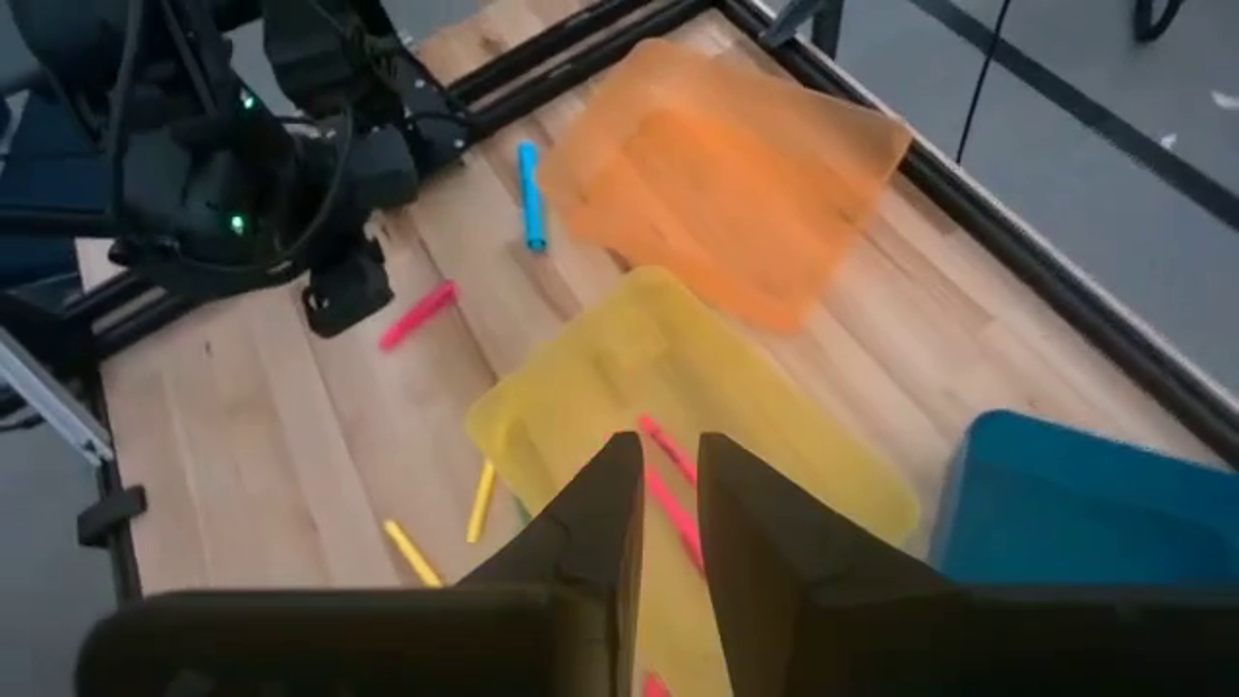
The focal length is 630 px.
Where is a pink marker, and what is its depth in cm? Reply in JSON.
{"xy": [440, 299], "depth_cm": 56.8}
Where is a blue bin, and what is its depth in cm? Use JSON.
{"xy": [1073, 510], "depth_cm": 41.6}
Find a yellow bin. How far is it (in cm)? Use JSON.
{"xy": [647, 357], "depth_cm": 51.2}
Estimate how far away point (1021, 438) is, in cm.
39.9
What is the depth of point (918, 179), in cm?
53.3
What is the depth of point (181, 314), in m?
0.617
